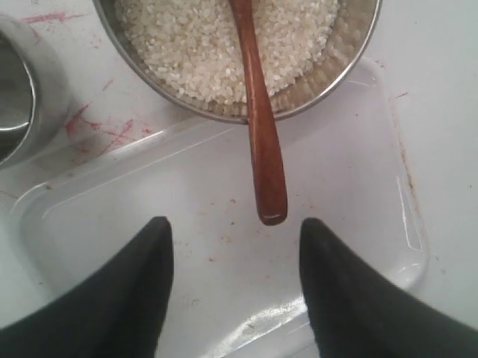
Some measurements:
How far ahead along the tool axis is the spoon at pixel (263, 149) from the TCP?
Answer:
6.6 centimeters
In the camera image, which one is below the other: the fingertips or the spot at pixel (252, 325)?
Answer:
the spot at pixel (252, 325)
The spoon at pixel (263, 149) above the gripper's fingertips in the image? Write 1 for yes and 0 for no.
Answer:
1
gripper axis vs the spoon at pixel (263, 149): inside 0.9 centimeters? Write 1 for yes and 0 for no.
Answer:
0
